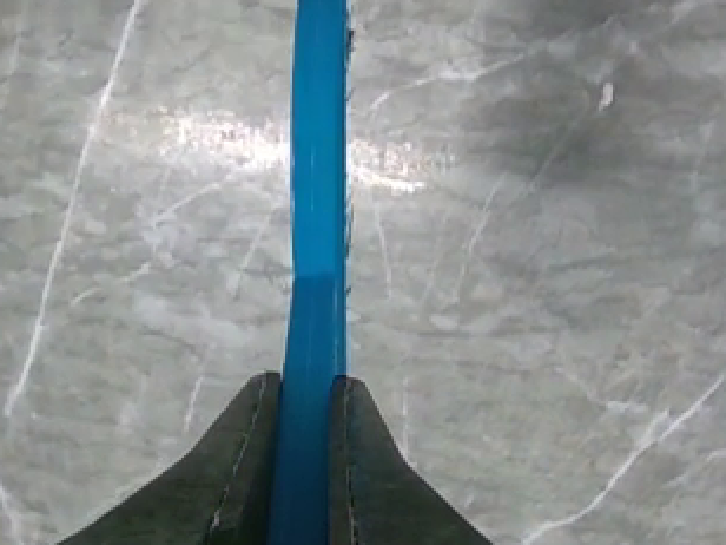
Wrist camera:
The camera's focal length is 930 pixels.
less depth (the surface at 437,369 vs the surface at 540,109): The surface at 540,109
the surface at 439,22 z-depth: 29.0 centimeters
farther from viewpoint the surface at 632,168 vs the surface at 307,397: The surface at 632,168
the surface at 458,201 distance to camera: 31.0 centimeters
